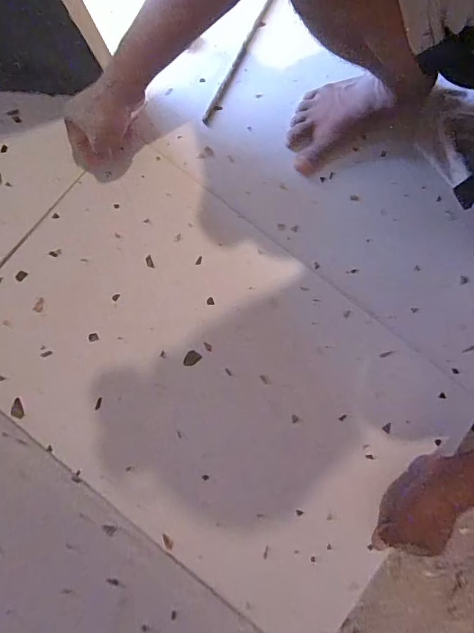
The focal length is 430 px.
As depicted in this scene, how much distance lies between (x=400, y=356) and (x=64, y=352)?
1.405 ft

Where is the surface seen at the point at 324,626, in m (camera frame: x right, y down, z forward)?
(0.105, 0.339, 0.583)

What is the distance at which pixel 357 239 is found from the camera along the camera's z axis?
0.566m

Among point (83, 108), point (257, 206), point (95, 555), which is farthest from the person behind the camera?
point (257, 206)

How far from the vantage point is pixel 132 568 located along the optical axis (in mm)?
530

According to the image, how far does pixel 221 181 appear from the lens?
0.563 meters

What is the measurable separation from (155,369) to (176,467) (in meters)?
0.118

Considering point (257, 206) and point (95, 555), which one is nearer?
point (95, 555)

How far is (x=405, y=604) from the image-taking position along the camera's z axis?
23.75 inches

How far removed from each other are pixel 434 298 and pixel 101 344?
0.435 meters

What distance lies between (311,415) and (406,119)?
0.419 metres

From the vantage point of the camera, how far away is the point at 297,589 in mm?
583

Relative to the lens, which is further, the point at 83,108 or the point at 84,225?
the point at 84,225

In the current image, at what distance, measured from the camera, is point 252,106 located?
1.838 ft

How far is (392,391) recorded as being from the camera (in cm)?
56.5

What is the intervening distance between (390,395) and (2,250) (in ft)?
1.756

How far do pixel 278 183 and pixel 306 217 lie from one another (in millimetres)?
60

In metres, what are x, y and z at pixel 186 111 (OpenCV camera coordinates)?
(-0.072, -0.293, 0.564)

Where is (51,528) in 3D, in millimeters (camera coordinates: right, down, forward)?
(-180, 196, 493)

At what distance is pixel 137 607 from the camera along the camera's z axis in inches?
19.21

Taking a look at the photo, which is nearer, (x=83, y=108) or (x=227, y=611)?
(x=83, y=108)

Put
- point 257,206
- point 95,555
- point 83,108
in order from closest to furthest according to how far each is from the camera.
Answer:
1. point 83,108
2. point 95,555
3. point 257,206

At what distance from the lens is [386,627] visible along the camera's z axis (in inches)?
24.15
